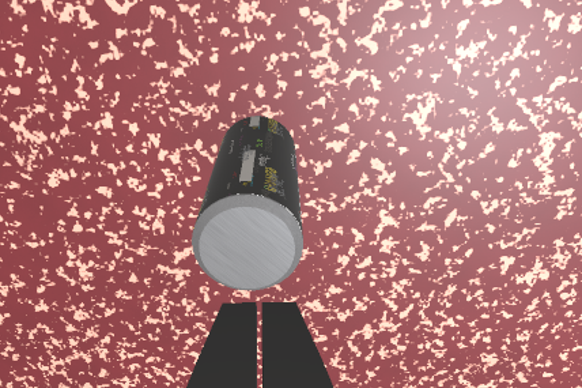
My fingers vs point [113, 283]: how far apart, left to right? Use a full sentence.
For the fingers to line up with point [113, 283], the hand should shift 5 inches left.

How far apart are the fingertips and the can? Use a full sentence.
The gap between the jaw tips and the can is about 5 inches.

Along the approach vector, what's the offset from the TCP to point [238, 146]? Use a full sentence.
The along-axis distance from the fingertips to point [238, 146] works out to 7 inches.

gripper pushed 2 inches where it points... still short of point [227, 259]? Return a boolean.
true

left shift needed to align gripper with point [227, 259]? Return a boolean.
true

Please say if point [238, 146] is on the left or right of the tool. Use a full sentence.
In this image, point [238, 146] sits on the gripper's left.

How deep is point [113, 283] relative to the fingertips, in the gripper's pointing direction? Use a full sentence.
Point [113, 283] lies ahead of the gripper tips, along the gripper axis, by 10 inches.

